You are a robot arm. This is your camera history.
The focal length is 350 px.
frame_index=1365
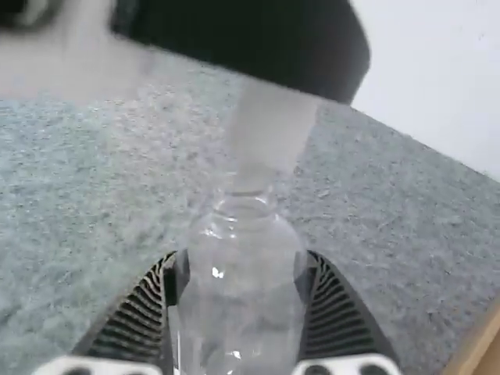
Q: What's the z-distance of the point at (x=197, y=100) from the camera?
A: 431mm.
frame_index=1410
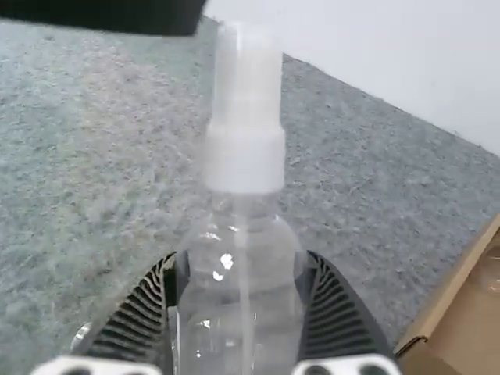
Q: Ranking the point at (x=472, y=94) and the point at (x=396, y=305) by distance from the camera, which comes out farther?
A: The point at (x=472, y=94).
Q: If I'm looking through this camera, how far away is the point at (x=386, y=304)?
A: 256mm.
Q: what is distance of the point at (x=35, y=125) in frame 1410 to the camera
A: 321mm.
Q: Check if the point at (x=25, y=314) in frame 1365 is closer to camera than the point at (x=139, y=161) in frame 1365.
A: Yep.
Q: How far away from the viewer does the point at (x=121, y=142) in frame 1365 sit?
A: 353mm.
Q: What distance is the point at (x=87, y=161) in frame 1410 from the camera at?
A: 301mm.
